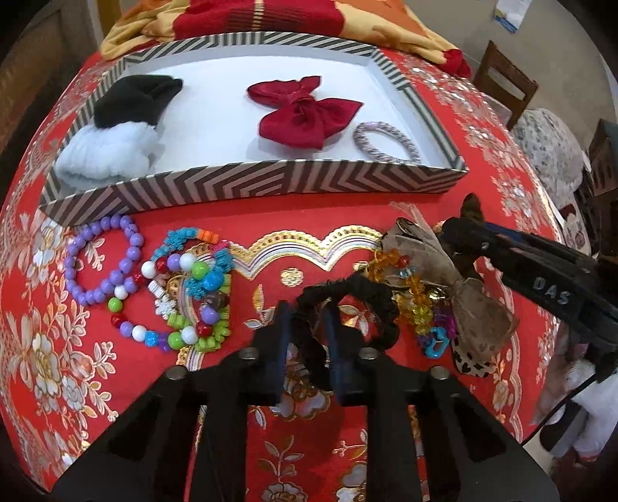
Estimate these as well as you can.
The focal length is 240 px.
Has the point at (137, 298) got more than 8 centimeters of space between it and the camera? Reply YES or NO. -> YES
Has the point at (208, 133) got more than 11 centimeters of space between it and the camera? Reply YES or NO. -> YES
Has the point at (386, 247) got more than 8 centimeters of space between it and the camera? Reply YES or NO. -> YES
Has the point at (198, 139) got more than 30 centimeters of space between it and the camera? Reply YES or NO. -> NO
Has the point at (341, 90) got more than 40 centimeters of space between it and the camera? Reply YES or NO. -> NO
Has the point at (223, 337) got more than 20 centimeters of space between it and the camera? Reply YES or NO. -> NO
